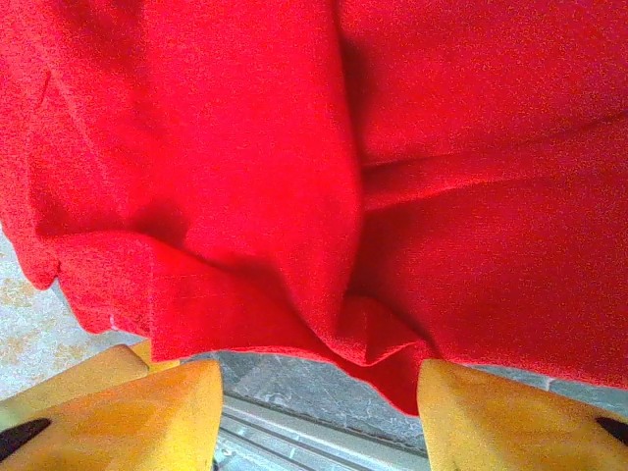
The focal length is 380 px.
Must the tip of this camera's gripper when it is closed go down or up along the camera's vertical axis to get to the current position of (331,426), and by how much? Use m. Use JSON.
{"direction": "down", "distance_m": 0.071}

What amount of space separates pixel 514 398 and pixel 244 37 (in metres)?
0.086

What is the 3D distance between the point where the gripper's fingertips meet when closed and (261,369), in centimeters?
14.7

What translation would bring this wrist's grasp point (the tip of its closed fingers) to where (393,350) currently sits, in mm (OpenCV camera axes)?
(19, -5, 5)

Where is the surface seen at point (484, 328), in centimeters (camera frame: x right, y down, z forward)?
(3.7, 2.2, 8.6)

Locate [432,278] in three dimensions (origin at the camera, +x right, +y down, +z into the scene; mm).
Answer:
(27, 11, 90)

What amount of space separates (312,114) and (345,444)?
7.71 inches

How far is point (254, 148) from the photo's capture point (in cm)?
9.0

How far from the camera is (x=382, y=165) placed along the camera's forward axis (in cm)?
8.0

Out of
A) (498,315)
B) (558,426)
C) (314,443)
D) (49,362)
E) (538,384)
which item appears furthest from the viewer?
(49,362)

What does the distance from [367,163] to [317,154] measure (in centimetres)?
1.1

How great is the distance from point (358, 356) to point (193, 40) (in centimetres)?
8.4

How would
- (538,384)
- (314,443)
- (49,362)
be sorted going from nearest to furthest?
(538,384) < (314,443) < (49,362)

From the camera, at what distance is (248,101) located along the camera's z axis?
83 millimetres

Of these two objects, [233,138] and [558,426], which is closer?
[558,426]

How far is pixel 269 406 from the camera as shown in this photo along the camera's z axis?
0.255m

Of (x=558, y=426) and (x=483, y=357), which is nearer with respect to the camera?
(x=558, y=426)

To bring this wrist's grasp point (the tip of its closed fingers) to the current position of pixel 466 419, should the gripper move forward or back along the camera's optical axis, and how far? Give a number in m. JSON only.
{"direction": "back", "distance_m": 0.028}

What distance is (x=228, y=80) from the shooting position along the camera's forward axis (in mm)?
83

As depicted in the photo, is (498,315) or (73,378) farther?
(73,378)

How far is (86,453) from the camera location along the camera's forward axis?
5.8 cm

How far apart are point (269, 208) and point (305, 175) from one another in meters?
0.016

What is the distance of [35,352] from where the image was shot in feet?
2.173

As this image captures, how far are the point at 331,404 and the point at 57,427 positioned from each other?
15.2 cm

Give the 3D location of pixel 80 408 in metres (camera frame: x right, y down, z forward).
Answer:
(-0.042, 0.031, 0.067)

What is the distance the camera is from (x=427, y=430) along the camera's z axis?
8.7 cm

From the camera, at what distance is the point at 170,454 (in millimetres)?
64
